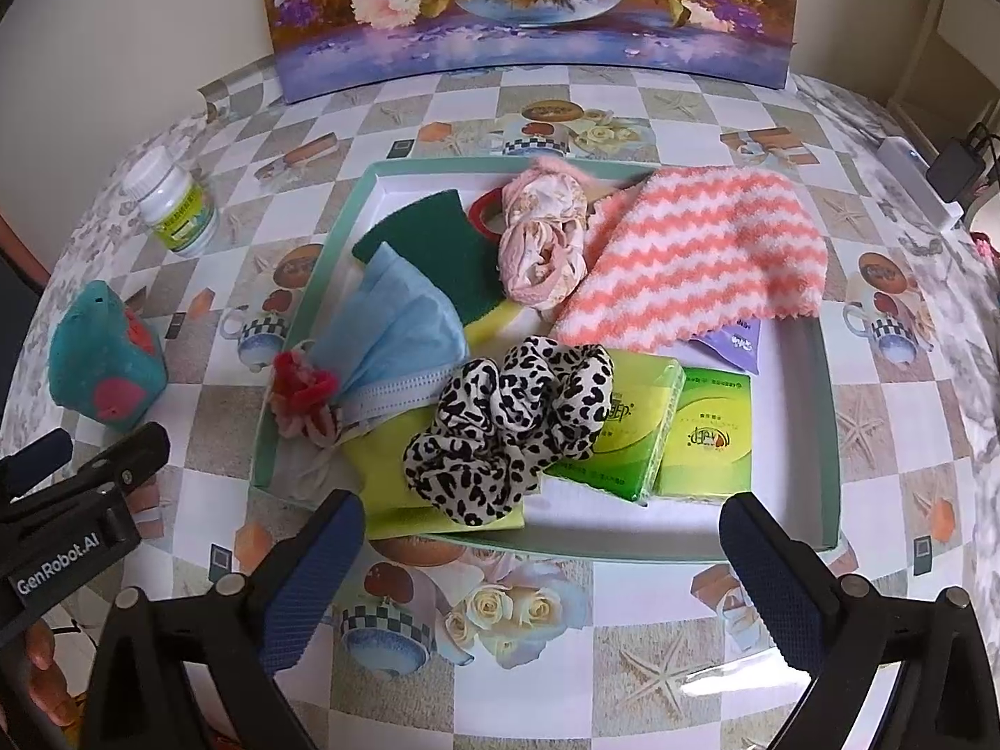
Compared to the pink striped cloth at (713, 251), does the leopard scrunchie at (510, 426) lie to the left or the right in this wrist-camera image? Left.
From what you can see, is the leopard scrunchie at (510, 426) too wide to fit between fingers opened to 0.08m? Write 1 for yes and 0 for no. 0
For a robot that picked up the pink striped cloth at (713, 251), which way would it carry it to reach the green-and-yellow sponge at (427, 239), left or right in the frame? Left.
Which direction, right or left, gets the pink striped cloth at (713, 251) over to the blue face mask at (392, 331)? Left.
